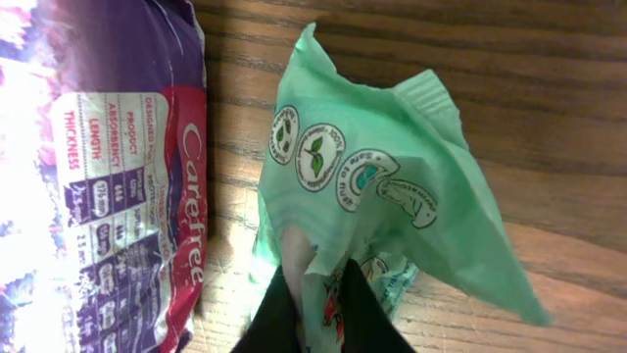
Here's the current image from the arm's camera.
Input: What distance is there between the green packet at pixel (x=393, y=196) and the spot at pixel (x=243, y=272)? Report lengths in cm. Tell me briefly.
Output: ~6.7cm
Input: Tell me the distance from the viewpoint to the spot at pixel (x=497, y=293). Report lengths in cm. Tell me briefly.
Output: Depth: 9.0cm.
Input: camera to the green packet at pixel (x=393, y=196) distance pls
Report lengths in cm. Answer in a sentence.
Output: I'd estimate 8.9cm.
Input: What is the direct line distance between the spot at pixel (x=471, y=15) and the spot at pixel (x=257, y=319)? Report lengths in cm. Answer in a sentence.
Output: It comes to 9.6cm.
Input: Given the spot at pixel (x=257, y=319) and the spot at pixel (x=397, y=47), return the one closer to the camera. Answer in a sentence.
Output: I'd say the spot at pixel (x=257, y=319).
